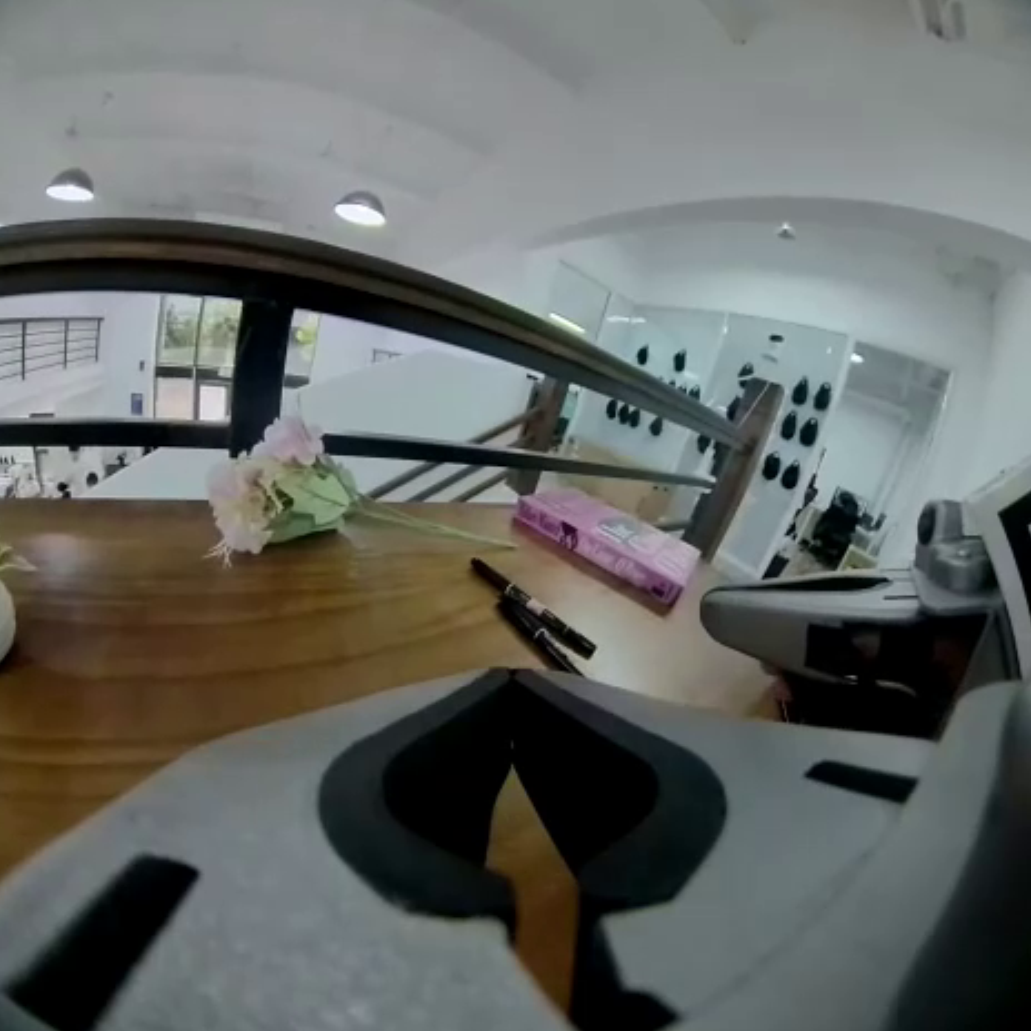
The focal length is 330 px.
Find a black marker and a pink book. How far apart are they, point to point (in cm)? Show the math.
Black marker: at (485, 569), depth ≈ 31.8 cm
Pink book: at (632, 549), depth ≈ 39.9 cm
Offset across the image ≈ 17.7 cm
Depth offset = 39.9 - 31.8 = 8.1 cm
Distance = √(offset across the image² + depth offset²) = √(17.7² + 8.1²) = 19.5 cm
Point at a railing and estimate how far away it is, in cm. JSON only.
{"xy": [276, 274], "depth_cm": 27.6}
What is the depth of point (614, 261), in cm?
327.0
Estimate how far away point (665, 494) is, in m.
3.410
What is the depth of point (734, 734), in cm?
5.9
